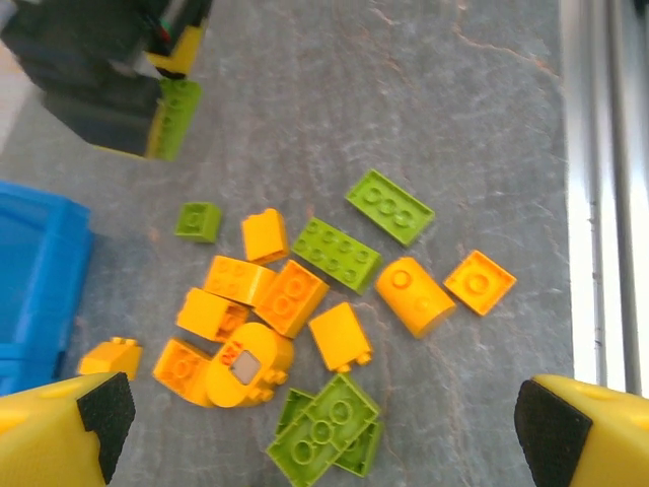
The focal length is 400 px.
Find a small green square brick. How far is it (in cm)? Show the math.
Location: (199, 218)
Opposite edges: (178, 216), (218, 226)
Apparent size = √((218 - 178)² + (226 - 216)²) = 41 px
True size ≈ 3.9 cm
Depth = focal length · true size / apparent size = 400 · 3.9 / 41 = 38.0 cm
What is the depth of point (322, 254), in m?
0.296
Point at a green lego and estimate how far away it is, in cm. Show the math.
Location: (341, 411)
Opposite edges: (301, 413), (342, 452)
Apparent size = √((342 - 301)² + (452 - 413)²) = 57 px
True size ≈ 3.2 cm
Depth = focal length · true size / apparent size = 400 · 3.2 / 57 = 22.5 cm
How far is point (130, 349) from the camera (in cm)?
34.2
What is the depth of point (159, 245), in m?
0.390
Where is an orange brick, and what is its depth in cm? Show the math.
Location: (296, 293)
Opposite edges: (272, 326), (310, 272)
Apparent size = √((310 - 272)² + (326 - 272)²) = 66 px
True size ≈ 4.8 cm
Depth = focal length · true size / apparent size = 400 · 4.8 / 66 = 29.1 cm
